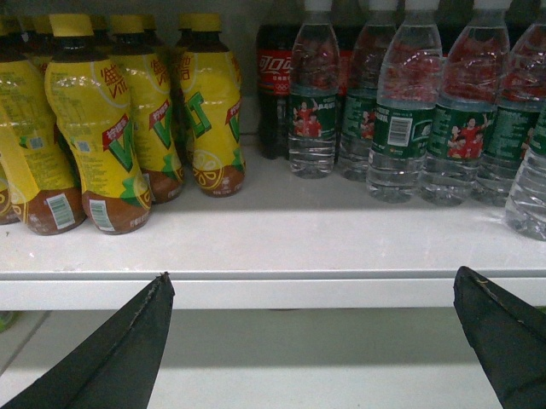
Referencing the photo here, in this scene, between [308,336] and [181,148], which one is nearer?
[181,148]

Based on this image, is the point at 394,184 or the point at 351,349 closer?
the point at 394,184

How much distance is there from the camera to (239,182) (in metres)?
0.435

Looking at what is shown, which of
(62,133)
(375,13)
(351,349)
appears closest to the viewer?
(62,133)

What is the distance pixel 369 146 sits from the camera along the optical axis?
443mm

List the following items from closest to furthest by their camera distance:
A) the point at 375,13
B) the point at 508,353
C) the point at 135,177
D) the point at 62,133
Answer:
the point at 508,353
the point at 62,133
the point at 135,177
the point at 375,13

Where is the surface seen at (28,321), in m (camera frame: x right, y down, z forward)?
(-0.425, 0.184, 0.575)

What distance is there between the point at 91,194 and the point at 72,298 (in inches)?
3.91

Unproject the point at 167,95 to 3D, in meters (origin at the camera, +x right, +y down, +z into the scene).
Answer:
(-0.123, -0.127, 0.371)

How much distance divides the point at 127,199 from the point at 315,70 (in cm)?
25.9

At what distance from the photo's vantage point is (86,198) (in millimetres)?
340

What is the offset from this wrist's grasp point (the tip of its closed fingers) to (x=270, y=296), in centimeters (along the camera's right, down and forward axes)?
(-1.9, 5.4, 21.4)

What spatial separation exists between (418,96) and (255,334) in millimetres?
417

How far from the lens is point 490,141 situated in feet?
1.268

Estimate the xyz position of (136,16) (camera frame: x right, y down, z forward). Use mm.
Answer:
(-147, -200, 346)

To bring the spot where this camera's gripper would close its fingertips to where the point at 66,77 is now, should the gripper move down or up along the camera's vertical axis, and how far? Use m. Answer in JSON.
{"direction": "up", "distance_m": 0.134}

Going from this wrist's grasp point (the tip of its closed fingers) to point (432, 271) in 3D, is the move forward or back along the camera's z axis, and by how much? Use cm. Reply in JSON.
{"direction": "forward", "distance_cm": 21.9}

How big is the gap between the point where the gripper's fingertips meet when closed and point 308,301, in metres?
0.225

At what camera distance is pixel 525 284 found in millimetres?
315

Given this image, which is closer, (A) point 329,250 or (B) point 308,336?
(A) point 329,250

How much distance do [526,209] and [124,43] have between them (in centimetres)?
44.3

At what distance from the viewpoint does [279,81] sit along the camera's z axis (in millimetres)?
465

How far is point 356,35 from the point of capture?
415mm

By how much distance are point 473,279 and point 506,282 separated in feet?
0.905

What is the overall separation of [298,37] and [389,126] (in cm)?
15.4

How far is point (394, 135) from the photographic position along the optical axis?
380mm

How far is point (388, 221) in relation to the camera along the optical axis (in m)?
0.388
